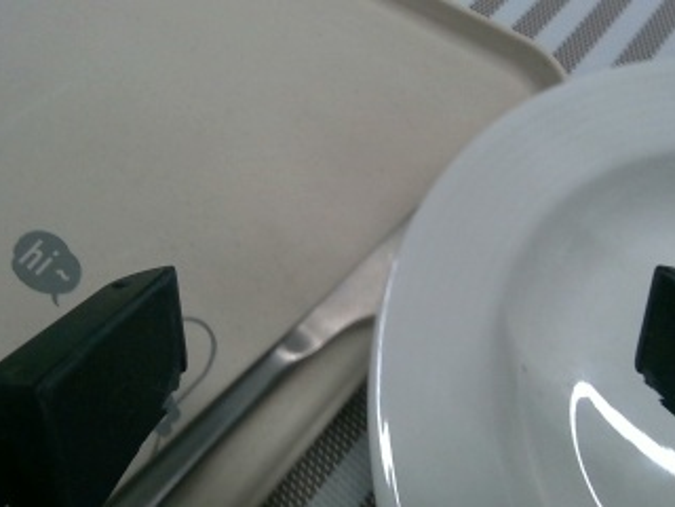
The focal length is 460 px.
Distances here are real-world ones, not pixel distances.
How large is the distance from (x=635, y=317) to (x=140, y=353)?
13.5 cm

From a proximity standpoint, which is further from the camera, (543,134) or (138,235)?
(138,235)

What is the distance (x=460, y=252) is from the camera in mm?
121

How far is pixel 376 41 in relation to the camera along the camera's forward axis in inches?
7.82

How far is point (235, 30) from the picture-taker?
0.209 m

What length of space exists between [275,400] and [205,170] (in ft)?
0.298

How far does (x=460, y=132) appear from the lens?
174 millimetres

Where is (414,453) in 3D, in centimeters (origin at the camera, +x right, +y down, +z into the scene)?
(1.7, 4.5, 10.2)

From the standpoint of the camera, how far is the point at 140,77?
0.202 m

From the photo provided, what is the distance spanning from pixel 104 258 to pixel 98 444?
0.114 m

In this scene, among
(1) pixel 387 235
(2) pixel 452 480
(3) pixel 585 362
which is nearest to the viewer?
(2) pixel 452 480

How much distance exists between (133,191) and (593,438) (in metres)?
0.173

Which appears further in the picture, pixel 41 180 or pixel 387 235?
pixel 41 180

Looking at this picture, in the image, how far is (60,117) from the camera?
0.196 metres

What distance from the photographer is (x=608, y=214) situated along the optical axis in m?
0.137

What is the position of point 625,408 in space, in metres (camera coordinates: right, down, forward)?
(0.081, 0.044, 0.124)

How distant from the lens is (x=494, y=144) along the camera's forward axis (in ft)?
0.431
